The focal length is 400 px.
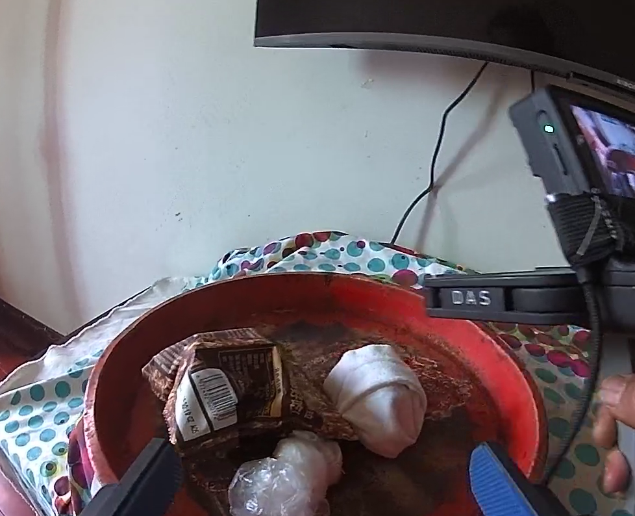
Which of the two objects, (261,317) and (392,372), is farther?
(261,317)

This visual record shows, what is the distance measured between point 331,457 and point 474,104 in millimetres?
487

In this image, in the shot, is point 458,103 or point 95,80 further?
point 95,80

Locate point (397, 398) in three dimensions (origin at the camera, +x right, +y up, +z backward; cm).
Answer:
(5.0, -8.5, -23.2)

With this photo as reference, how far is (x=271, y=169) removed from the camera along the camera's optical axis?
2.169 ft

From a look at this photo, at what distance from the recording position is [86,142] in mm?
848

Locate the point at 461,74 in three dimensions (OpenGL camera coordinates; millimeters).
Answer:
(194, 262, -490)

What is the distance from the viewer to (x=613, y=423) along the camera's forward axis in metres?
0.13

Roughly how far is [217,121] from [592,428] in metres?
0.70

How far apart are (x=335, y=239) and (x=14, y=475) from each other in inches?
23.01

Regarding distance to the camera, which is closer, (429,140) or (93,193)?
(429,140)

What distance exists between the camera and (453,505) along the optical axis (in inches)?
7.75

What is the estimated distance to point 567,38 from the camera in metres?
0.34

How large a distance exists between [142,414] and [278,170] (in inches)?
18.94

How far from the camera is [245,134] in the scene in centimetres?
66.1

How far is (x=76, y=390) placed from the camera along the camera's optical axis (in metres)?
0.47

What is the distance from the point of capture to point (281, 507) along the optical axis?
15.8cm
